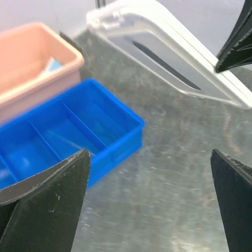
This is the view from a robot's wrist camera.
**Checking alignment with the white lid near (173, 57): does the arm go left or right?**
Right

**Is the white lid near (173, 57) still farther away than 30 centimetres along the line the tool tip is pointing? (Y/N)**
N

